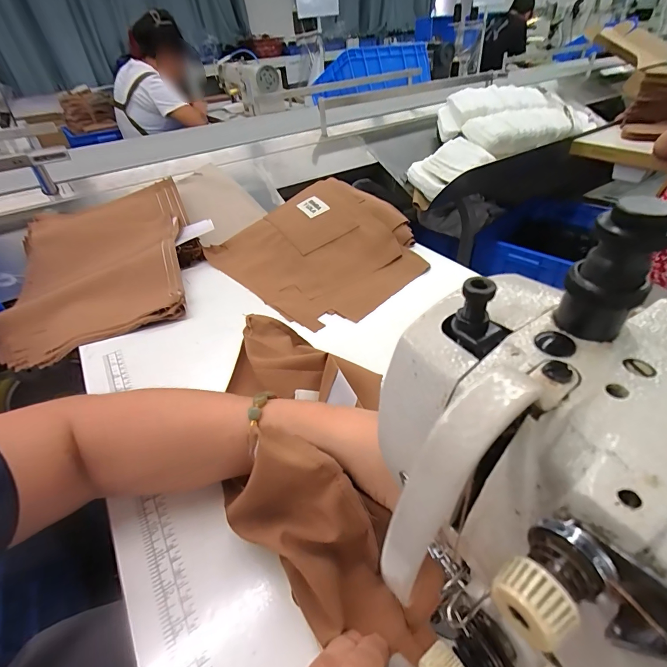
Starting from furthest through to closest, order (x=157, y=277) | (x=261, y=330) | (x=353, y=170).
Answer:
(x=353, y=170) > (x=157, y=277) > (x=261, y=330)

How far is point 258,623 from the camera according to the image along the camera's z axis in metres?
0.241

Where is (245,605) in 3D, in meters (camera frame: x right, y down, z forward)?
(-0.061, 0.189, 0.249)

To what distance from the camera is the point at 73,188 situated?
80.6 cm

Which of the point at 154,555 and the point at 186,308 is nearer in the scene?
the point at 154,555

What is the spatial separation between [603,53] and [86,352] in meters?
2.186

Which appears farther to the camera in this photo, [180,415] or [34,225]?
[34,225]

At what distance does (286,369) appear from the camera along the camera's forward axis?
13.69 inches

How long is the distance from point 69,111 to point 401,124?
1874 millimetres

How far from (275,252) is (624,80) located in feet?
6.467

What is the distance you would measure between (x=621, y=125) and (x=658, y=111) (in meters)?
0.089

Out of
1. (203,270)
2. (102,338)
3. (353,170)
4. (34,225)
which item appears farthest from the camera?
(353,170)

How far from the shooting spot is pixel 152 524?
0.295 metres

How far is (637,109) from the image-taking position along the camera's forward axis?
3.651ft

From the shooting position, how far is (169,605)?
25.3cm

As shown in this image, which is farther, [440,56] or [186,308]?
[440,56]

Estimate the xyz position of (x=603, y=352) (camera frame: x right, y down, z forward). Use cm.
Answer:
(8.0, 0.6, 10.6)

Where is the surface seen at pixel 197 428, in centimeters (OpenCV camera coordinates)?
(-10.2, 7.1, 26.8)

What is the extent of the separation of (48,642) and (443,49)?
2605 mm

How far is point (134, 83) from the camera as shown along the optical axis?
1.549 meters

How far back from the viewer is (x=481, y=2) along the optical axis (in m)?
1.966

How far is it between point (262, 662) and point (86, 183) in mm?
957

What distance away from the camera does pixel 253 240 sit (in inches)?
24.85
